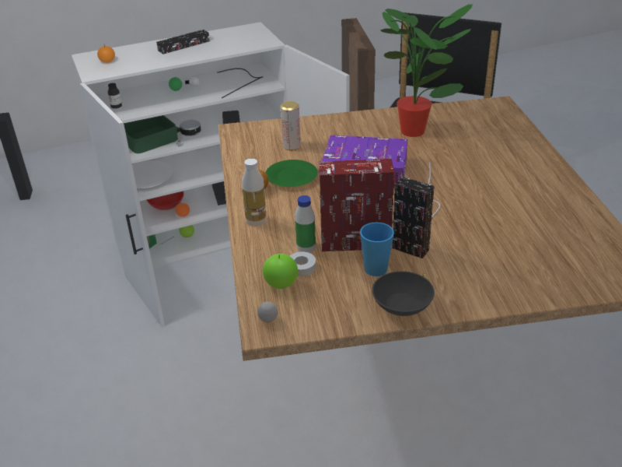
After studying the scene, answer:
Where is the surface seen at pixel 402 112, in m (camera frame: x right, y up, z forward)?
(0.264, 0.350, 2.092)

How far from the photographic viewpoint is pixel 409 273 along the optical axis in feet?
5.13

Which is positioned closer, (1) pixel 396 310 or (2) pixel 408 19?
(1) pixel 396 310

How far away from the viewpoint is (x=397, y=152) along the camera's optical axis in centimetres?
193.5

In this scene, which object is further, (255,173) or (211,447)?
(211,447)

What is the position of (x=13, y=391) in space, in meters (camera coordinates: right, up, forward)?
(-1.050, -0.559, 2.554)

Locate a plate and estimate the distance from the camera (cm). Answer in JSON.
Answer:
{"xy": [291, 173], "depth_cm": 198.2}

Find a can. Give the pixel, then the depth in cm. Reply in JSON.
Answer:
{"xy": [290, 125], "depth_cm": 204.0}

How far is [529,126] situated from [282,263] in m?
1.02

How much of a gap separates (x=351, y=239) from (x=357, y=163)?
183 millimetres

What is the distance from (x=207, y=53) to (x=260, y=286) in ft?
4.61

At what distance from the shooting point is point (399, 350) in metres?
2.66

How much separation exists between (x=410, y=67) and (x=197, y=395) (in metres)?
1.31

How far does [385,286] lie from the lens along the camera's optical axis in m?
1.56

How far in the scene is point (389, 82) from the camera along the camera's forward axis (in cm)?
454.5

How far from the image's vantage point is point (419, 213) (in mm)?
1600

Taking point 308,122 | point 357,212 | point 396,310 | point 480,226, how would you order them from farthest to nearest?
point 308,122
point 480,226
point 357,212
point 396,310

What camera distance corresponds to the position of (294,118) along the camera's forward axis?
2.03 meters

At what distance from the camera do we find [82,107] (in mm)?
3944
